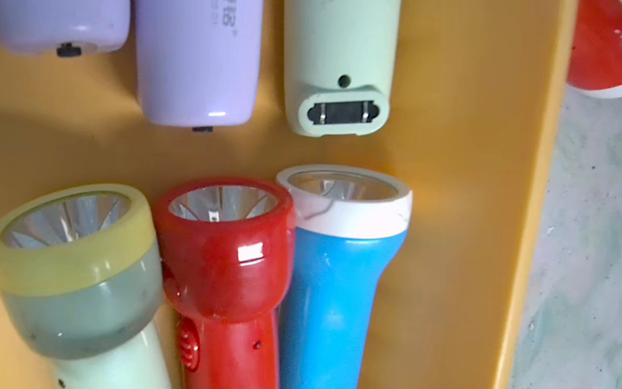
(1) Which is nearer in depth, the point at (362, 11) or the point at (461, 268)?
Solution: point at (362, 11)
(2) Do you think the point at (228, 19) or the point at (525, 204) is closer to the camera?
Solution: point at (228, 19)
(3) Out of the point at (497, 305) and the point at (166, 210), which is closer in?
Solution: point at (166, 210)
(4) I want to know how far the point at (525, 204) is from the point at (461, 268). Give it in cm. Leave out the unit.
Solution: 2.8
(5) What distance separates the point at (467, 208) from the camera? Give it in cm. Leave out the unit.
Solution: 15.2
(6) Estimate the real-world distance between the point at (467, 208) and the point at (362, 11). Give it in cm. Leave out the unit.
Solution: 6.9
